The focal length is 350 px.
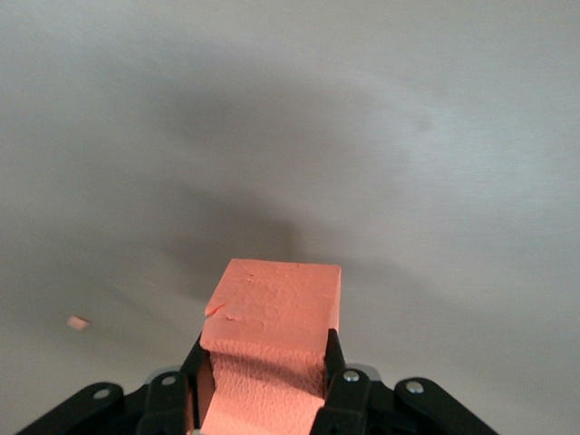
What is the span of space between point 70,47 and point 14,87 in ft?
0.17

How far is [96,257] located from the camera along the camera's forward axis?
10.49 inches

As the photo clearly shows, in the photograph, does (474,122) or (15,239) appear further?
(15,239)

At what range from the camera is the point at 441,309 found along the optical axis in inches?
9.54

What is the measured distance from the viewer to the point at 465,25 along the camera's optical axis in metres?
0.20

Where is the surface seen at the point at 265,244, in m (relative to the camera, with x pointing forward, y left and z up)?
(0.246, 0.018, -0.018)

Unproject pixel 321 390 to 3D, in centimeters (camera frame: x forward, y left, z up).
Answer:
(13.1, -1.1, -6.4)

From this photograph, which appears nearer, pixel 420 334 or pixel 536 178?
pixel 536 178

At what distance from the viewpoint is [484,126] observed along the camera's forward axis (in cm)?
20.9

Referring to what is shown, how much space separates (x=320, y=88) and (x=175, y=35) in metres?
0.10

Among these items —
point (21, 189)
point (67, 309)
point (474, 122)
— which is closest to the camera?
point (474, 122)

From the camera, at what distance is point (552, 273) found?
0.742 feet

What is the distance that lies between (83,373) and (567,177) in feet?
1.28

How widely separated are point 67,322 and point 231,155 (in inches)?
7.85

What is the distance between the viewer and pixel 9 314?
290mm

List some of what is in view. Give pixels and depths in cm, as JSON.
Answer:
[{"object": "orange block", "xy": [272, 308], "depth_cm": 14.7}]

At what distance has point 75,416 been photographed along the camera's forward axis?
9.7 centimetres

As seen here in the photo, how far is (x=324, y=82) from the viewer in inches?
8.41
